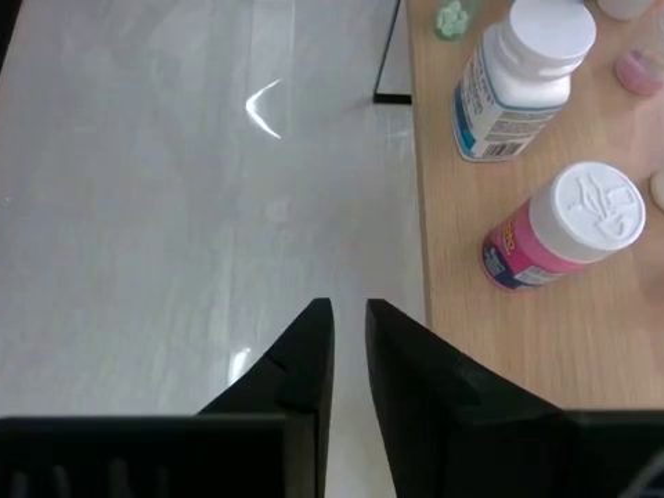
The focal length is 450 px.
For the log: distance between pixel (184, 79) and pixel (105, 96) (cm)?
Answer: That's roughly 7.9 centimetres.
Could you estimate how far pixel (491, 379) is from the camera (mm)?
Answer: Estimated at 70 millimetres.
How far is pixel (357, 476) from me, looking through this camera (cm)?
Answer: Close to 34.4 centimetres.
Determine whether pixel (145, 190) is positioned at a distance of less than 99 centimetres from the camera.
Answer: yep
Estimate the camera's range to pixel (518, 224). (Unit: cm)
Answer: It's roughly 20.4 centimetres from the lens.
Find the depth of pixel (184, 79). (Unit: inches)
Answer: I'd say 17.8 inches.
